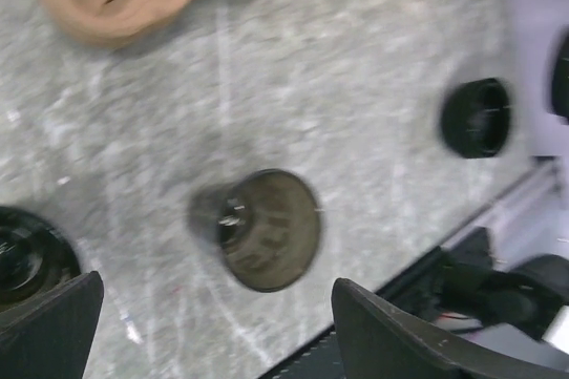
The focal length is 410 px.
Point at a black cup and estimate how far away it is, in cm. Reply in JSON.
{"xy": [477, 108], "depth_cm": 47.3}
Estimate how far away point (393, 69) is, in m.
0.45
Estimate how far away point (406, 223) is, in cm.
49.0
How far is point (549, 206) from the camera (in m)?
0.63
